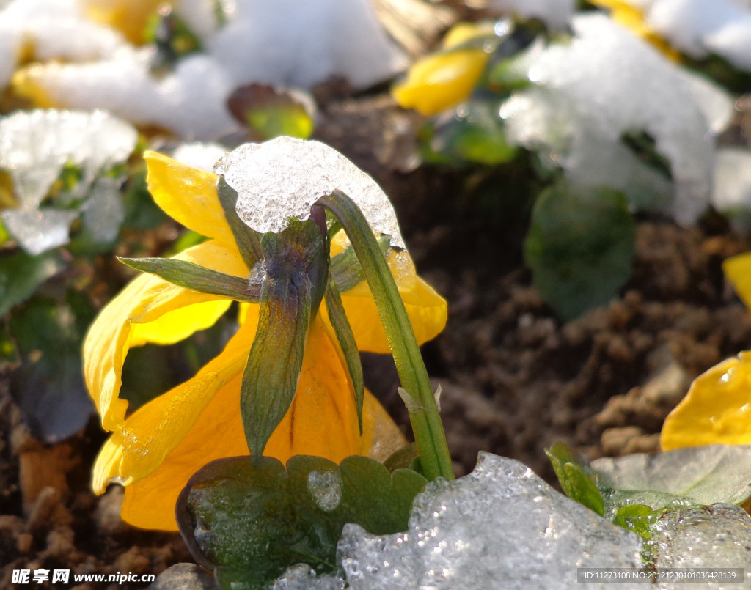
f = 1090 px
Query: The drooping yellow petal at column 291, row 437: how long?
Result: 35 mm
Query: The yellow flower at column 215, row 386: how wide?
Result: 49 mm
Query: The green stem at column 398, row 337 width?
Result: 3 mm
